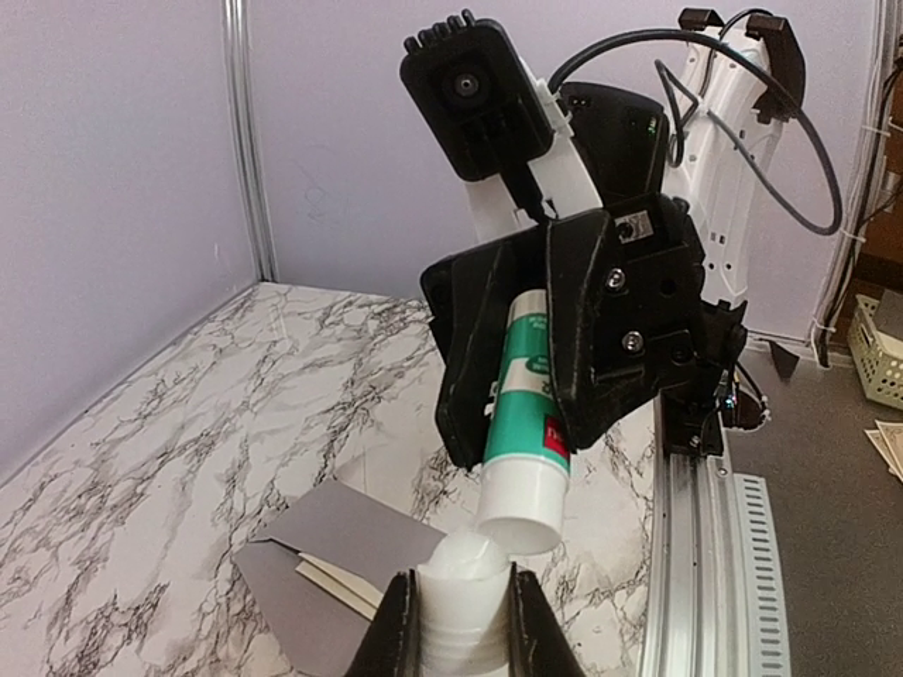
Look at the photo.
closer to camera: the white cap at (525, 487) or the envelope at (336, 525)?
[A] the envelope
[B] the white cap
[B]

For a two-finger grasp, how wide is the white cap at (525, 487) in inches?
0.7 inches

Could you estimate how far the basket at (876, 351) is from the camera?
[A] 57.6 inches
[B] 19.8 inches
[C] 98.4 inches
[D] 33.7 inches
[B]

